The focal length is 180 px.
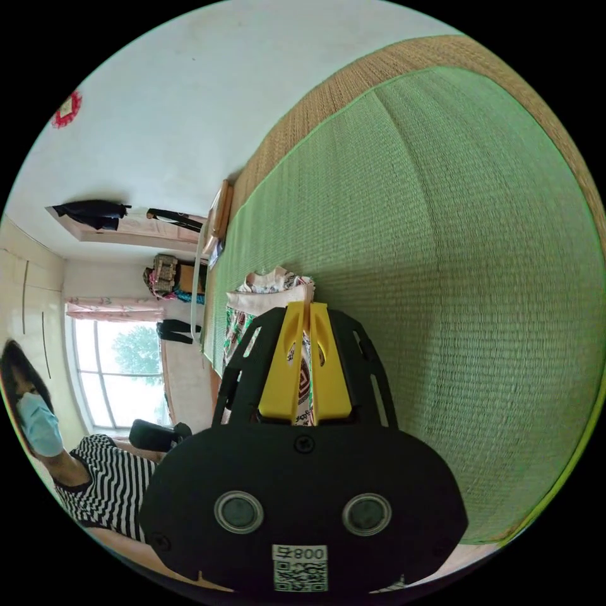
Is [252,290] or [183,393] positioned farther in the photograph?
[183,393]

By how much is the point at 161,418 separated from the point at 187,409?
0.65 meters

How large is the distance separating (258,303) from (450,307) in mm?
374

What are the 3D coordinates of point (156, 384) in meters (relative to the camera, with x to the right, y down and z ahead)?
(-2.793, 1.430, 2.461)

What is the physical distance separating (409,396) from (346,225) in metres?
0.23

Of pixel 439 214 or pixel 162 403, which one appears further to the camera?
pixel 162 403

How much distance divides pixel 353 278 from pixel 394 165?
159 millimetres

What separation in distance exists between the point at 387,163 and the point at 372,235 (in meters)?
0.11

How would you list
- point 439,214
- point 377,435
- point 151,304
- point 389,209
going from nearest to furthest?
1. point 377,435
2. point 439,214
3. point 389,209
4. point 151,304

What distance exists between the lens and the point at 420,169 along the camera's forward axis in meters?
0.14

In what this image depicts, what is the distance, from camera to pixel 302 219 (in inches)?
12.21

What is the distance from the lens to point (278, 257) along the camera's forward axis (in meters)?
0.37

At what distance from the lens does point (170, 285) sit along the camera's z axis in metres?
1.92

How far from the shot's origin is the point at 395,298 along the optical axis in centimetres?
17.1

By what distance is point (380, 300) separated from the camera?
186 millimetres

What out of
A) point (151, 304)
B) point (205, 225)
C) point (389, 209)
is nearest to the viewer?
point (389, 209)

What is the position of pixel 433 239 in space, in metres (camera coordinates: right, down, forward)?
(0.124, -0.066, 0.136)

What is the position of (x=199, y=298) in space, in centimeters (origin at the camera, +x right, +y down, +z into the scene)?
(-160.5, -14.3, 243.3)

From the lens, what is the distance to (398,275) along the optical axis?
0.17 m

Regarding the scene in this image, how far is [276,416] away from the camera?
5.8cm

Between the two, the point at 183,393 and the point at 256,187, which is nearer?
the point at 256,187

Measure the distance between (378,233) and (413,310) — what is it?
0.10 metres

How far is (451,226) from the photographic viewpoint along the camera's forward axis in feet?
0.40
